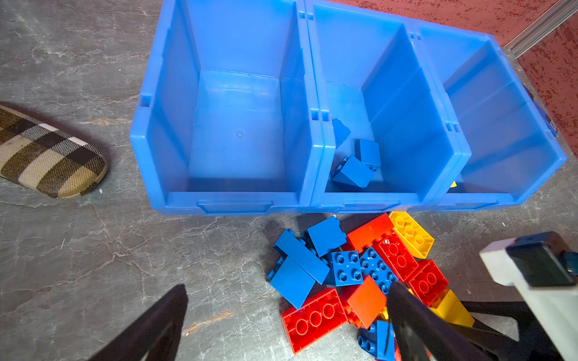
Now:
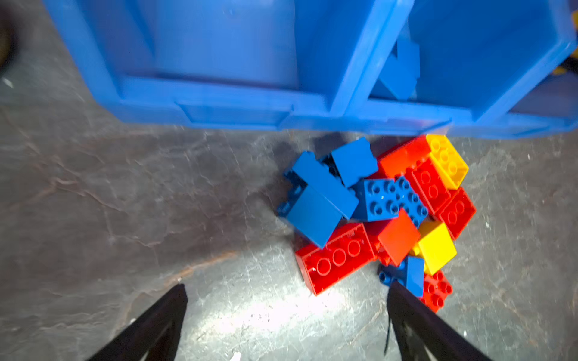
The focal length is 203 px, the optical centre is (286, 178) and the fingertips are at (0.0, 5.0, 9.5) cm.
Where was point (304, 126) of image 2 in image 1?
[285, 211]
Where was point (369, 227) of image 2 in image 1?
[340, 292]
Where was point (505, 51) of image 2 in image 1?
[429, 153]
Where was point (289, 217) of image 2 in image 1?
[272, 283]
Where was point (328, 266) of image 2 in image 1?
[306, 327]
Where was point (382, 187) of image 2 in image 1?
[347, 258]
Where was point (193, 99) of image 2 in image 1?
[208, 201]
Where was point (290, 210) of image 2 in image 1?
[273, 276]
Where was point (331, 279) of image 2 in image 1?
[309, 339]
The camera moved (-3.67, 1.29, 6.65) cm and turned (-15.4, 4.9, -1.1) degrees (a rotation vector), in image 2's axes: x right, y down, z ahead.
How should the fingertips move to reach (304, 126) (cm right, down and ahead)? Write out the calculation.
In image 1: (285, 211)
Lens distortion: small
Corrected for the turn = (285, 211) rotated by (15.4, -4.9, 1.1) degrees = (267, 156)
Shift in x = 267 - 304 = -37 px
Pixels from centre = 267 - 286 = -19 px
Depth = (focal length × move right - pixels from centre × move ahead) / shift = (203 × (-3.67) - (-19) × 6.65) / (-37) = (-745.01 - (-126.35)) / (-37) = -618.66 / (-37) = 16.7 cm
Right of the camera ≈ 1.5 cm
Down from the camera ≈ -4.0 cm
Offset = (right, down, depth) - fingertips = (1.5, -4.0, 16.7) - (0.0, 5.0, 9.5) = (1.5, -9.0, 7.2) cm
Between the fingers? no
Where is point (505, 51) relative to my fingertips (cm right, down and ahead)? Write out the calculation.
In image 1: (429, 153)
Lens distortion: small
Corrected for the turn = (429, 153) rotated by (15.4, -4.9, 1.1) degrees = (414, 100)
Shift in x = 414 - 505 = -91 px
Pixels from centre = 414 - 286 = 128 px
Depth = (focal length × move right - pixels from centre × move ahead) / shift = (203 × (-3.67) - 128 × 6.65) / (-91) = (-745.01 - 851.2) / (-91) = -1596.21 / (-91) = 17.5 cm
Right of the camera ≈ 19.0 cm
Down from the camera ≈ -10.3 cm
Offset = (right, down, depth) - fingertips = (19.0, -10.3, 17.5) - (0.0, 5.0, 9.5) = (19.0, -15.3, 8.0) cm
Between the fingers? no
